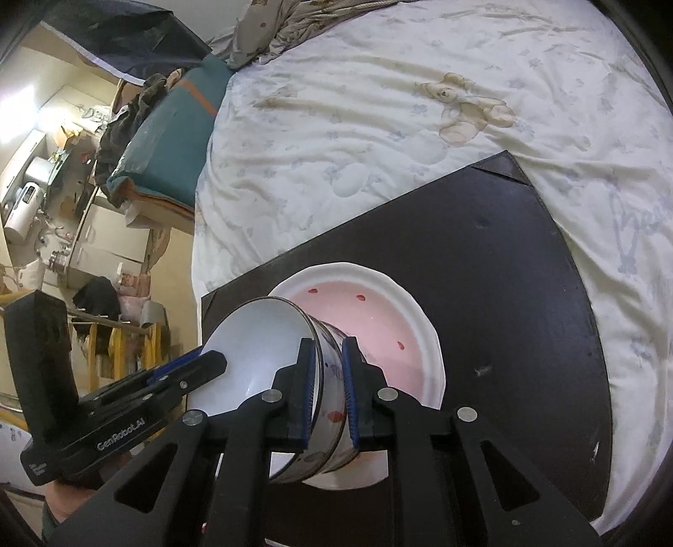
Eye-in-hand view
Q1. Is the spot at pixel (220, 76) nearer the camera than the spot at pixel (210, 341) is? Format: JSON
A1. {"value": false}

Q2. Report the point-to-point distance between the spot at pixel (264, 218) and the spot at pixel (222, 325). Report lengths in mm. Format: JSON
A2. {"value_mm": 244}

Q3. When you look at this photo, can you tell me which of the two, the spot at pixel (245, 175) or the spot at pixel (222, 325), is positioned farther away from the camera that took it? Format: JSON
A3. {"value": "spot at pixel (245, 175)"}

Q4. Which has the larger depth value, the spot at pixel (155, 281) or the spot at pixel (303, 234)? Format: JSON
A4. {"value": "spot at pixel (155, 281)"}

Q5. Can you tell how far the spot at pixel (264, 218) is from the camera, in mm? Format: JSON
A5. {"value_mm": 376}

